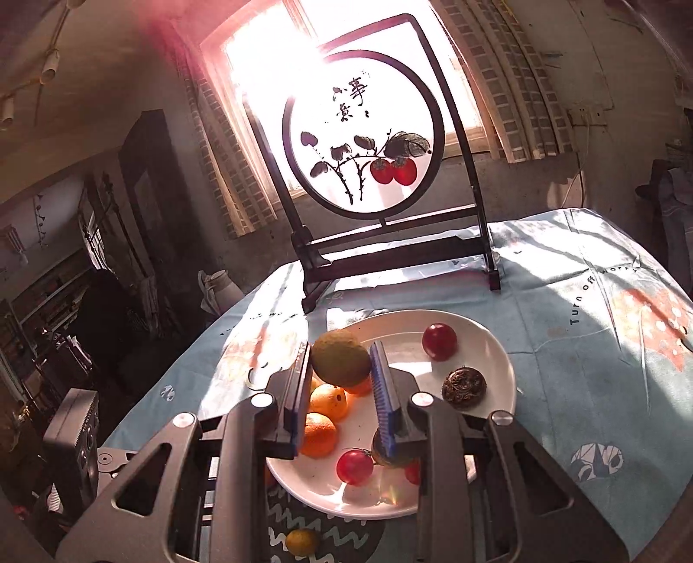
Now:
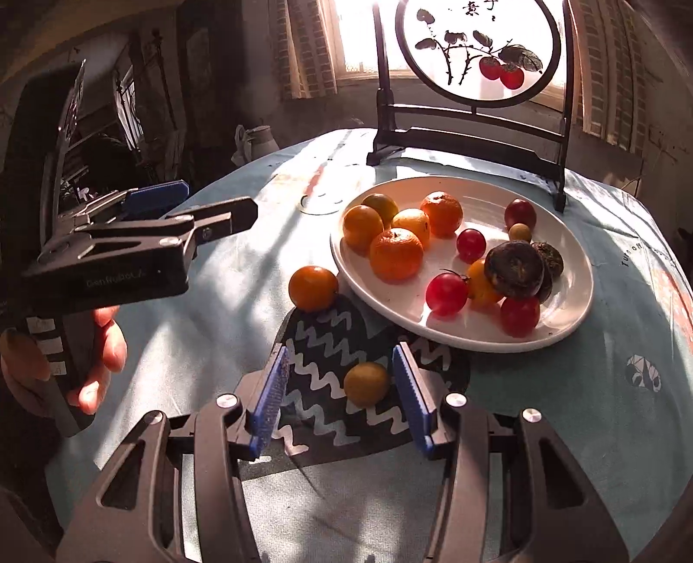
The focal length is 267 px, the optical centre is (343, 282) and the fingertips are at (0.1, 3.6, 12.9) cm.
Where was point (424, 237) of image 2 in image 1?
[338, 410]
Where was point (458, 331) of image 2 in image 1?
[371, 498]
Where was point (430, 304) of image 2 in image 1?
[343, 480]
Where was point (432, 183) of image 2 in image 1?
[352, 330]
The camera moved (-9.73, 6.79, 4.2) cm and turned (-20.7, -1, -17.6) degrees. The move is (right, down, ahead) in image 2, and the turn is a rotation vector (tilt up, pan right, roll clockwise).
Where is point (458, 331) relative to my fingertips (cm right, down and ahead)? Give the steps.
Match in image 1: (371, 498)
Lens distortion: too large to triangulate
Estimated depth ≈ 17.3 cm
Right of the camera ≈ 8.1 cm
Down from the camera ≈ 3.5 cm
From the fingertips = (right, down, depth) − fingertips = (8.1, 3.5, 17.3) − (0.1, 3.6, 12.9) = (8.0, -0.1, 4.4) cm
Would the fingertips close on that exact spot? no
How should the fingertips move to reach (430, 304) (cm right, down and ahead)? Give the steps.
Match in image 1: (343, 480)
Lens distortion: too large to triangulate
Estimated depth ≈ 18.2 cm
Right of the camera ≈ 6.2 cm
Down from the camera ≈ 1.6 cm
From the fingertips = (right, down, depth) − fingertips = (6.2, 1.6, 18.2) − (0.1, 3.6, 12.9) = (6.1, -2.0, 5.3) cm
Would the fingertips close on that exact spot? no
